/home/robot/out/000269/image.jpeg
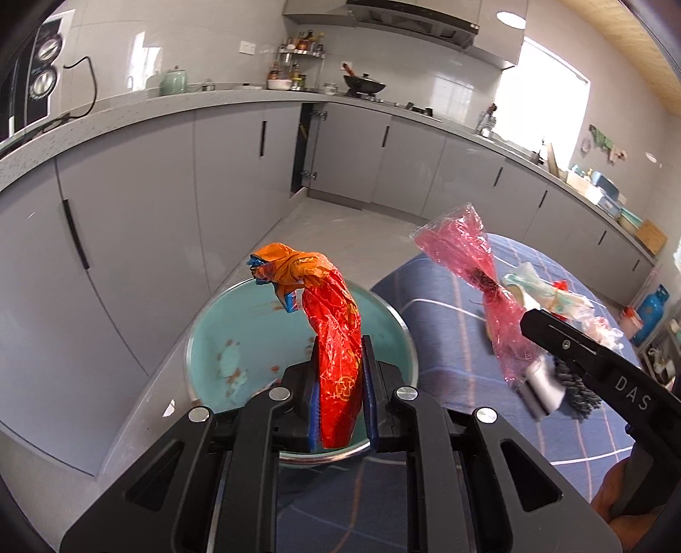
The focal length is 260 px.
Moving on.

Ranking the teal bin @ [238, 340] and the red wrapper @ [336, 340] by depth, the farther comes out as the teal bin.
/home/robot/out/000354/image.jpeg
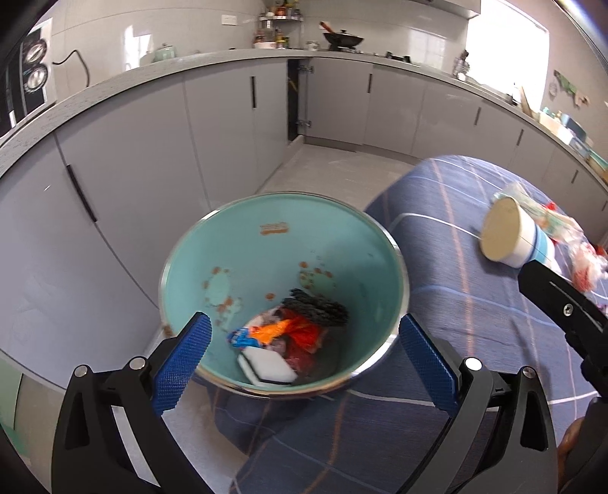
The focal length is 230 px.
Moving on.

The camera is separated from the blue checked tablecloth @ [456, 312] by 14.6 cm.
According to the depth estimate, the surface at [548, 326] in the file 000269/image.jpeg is 11.5 cm from the camera.
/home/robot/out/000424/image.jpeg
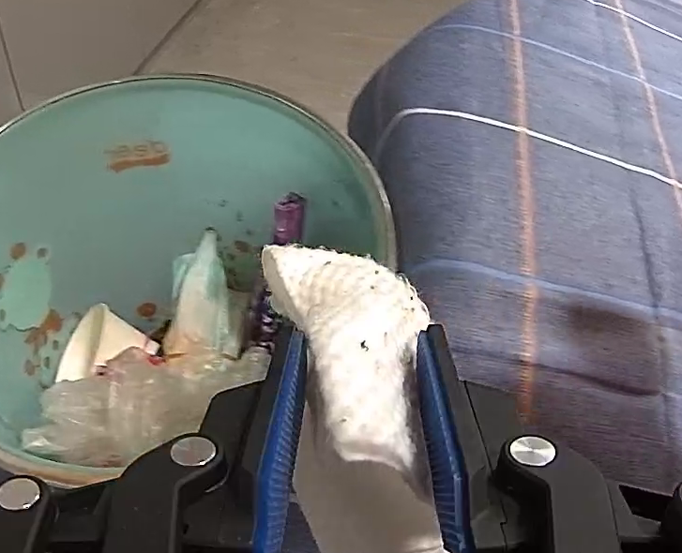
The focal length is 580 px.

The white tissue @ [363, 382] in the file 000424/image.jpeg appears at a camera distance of 10.4 cm.
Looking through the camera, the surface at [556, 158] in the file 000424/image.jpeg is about 25.3 cm away.
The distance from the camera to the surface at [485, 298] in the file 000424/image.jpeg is 19.9 cm.
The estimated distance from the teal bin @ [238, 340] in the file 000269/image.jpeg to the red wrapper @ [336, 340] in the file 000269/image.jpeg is 25.7 cm.
